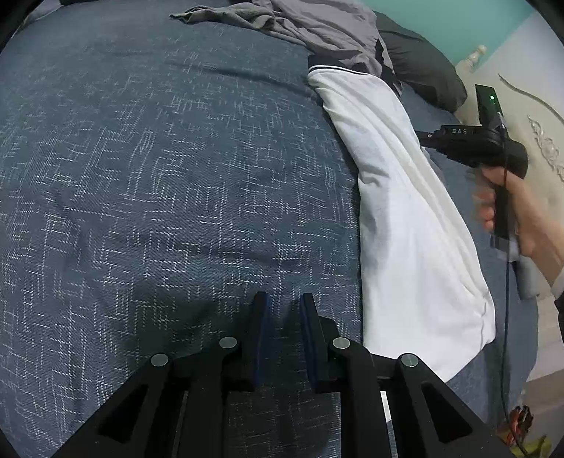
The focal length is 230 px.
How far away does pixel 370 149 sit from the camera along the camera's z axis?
0.19 meters

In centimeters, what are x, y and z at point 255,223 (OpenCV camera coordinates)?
(-1.6, -0.3, 13.5)

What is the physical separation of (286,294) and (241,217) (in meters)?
0.05

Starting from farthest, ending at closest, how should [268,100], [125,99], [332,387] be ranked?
[268,100] → [125,99] → [332,387]

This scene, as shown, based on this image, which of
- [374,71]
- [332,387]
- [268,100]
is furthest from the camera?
[374,71]

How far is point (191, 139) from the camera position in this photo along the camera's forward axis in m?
0.14

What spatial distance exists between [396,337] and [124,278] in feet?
0.57

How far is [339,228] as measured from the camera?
16.0cm

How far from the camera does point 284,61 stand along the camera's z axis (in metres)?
0.25

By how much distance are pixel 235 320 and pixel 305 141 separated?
15.0 cm

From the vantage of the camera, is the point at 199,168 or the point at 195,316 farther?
the point at 199,168

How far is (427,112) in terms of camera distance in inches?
25.12

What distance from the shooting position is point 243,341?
0.253 ft

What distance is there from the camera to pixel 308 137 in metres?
0.19

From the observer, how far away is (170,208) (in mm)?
117

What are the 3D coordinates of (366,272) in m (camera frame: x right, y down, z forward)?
(0.059, 0.030, 0.148)

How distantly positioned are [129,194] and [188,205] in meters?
0.04

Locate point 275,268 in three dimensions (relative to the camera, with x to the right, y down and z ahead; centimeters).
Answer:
(-0.4, 2.3, 12.8)

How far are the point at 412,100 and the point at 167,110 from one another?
0.79m

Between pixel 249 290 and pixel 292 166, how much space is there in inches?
3.77

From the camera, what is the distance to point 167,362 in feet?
0.20

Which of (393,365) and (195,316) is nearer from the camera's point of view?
(393,365)
